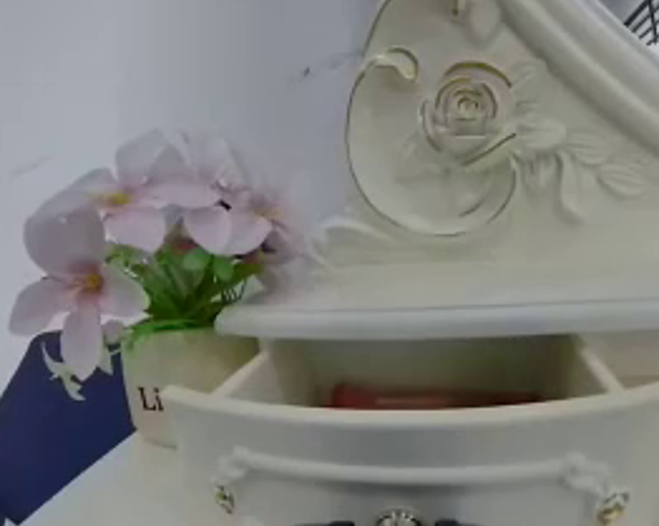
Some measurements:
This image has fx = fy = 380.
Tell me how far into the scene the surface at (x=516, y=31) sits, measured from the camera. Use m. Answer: 0.220 m
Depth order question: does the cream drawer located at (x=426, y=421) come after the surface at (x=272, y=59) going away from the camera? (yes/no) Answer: no
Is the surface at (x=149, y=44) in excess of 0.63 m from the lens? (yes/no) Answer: no
